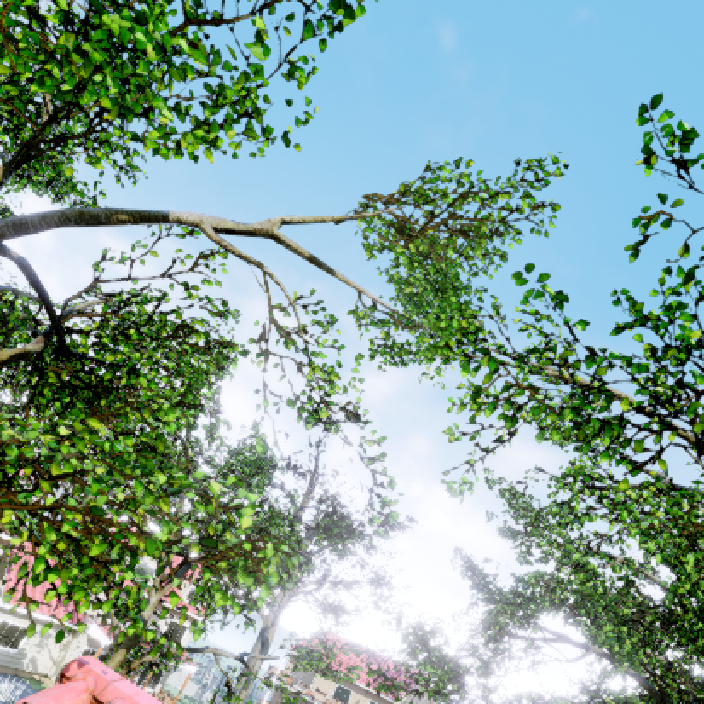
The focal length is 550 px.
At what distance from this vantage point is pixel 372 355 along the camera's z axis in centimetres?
2251

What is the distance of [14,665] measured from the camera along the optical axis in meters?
30.3

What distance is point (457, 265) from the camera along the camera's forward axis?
8889 millimetres

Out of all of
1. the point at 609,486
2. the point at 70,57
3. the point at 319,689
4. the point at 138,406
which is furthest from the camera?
the point at 319,689

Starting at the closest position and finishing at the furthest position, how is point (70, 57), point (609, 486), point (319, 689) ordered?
point (70, 57), point (609, 486), point (319, 689)

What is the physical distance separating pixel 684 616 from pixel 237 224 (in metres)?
12.3

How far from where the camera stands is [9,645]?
3009cm

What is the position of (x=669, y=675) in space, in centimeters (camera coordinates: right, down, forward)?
(957, 977, 1487)

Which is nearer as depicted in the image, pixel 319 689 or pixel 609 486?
pixel 609 486

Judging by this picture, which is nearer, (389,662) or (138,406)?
(138,406)

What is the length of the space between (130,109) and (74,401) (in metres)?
5.95

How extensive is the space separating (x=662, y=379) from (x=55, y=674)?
36.5 meters

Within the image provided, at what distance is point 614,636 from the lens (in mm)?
10475

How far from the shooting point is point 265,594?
4.27 meters

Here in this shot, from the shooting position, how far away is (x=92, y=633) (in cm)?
3213

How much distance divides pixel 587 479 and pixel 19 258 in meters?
15.0

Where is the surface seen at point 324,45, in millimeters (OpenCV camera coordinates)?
(-223, -2967, 5664)

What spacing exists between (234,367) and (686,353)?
247 inches

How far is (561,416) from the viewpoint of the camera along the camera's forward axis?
8.50 metres

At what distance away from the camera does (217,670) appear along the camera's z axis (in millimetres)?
72779

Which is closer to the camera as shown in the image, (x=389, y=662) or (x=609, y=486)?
(x=609, y=486)

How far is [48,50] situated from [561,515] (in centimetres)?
2034

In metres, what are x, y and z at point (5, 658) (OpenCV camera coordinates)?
(-18.56, 16.81, 29.94)
